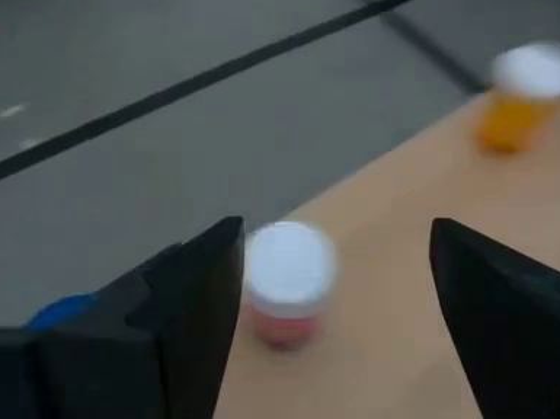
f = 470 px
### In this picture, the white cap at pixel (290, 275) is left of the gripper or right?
left

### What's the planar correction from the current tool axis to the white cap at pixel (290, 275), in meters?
left by 0.015, down by 0.054

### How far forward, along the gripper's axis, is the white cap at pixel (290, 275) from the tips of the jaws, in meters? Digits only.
0.069

